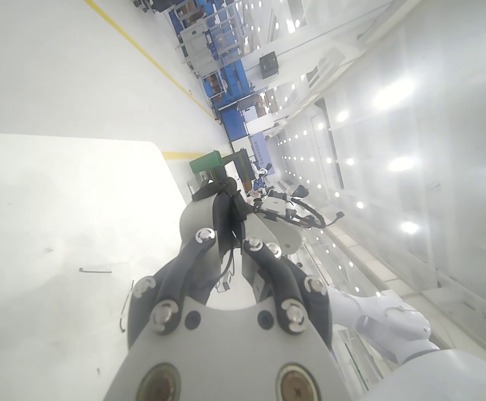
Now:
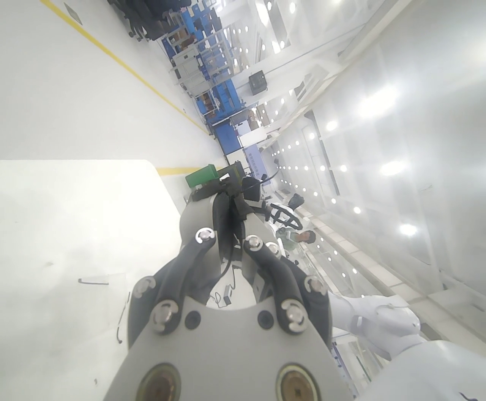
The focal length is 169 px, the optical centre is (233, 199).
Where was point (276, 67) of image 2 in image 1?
[289, 49]
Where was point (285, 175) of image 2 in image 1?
[290, 166]
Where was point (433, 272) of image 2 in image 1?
[430, 270]
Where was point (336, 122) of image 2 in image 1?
[347, 113]
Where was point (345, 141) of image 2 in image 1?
[355, 133]
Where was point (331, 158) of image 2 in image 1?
[338, 150]
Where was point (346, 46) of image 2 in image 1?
[366, 28]
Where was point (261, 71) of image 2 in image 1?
[273, 52]
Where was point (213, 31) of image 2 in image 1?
[224, 4]
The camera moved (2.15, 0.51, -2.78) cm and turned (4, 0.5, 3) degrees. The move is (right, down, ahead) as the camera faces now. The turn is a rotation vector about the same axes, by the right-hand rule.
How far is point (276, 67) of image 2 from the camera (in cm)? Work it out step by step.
In image 1: (289, 49)
Lens distortion: small
With the camera's turn undone = (289, 49) rotated by (-4, -0.5, -3) degrees = (277, 67)
Parallax in x = 277 - 276 = 1 px, too small to triangulate
Depth: about 471.0 cm
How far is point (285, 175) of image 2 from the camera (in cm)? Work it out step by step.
In image 1: (290, 166)
Lens distortion: small
With the camera's turn undone = (290, 166) rotated by (-4, -0.5, -3) degrees = (286, 175)
Parallax in x = 286 - 285 = 1 px, too small to triangulate
Depth: about 765.2 cm
